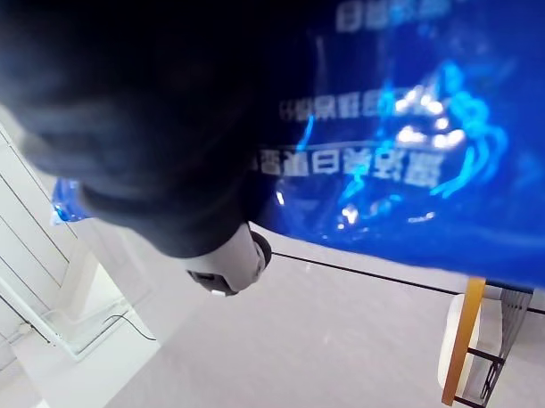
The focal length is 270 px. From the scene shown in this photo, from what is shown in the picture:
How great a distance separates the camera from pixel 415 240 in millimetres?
104

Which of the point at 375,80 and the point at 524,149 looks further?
the point at 375,80

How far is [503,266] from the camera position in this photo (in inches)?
2.88

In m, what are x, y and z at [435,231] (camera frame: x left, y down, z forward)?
(-0.059, 0.010, 0.100)

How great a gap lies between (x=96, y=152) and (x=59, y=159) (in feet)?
0.039

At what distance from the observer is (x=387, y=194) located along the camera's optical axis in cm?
10.6

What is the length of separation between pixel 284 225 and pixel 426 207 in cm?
5.3

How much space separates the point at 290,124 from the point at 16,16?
77 millimetres

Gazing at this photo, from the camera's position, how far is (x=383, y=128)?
0.098m

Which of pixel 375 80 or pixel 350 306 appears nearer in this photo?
pixel 375 80

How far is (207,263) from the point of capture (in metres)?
0.107

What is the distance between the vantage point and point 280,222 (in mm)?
97

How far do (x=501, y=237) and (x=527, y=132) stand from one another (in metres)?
0.031

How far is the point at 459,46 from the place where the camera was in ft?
0.261

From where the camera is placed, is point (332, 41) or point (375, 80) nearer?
point (332, 41)

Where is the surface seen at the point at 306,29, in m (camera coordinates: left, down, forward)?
(-0.008, -0.042, 0.068)

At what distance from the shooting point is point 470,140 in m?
0.088

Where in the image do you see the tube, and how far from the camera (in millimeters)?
(412, 170), 99 millimeters
